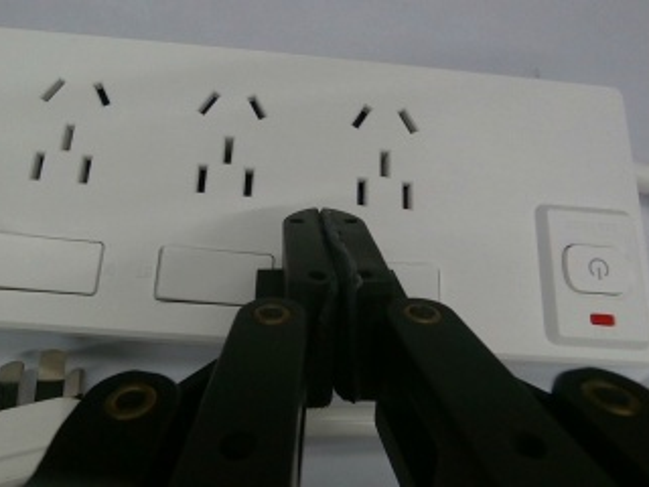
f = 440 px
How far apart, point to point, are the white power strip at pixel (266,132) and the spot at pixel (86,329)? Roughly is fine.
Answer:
approx. 7 cm
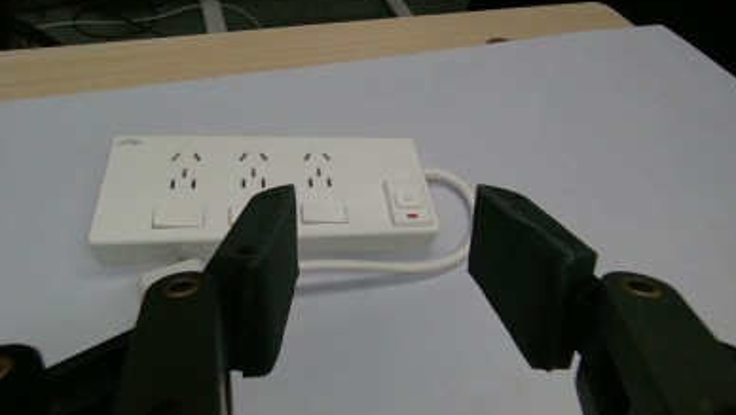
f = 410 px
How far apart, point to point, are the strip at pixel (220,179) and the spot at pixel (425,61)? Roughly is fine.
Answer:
approx. 26 cm
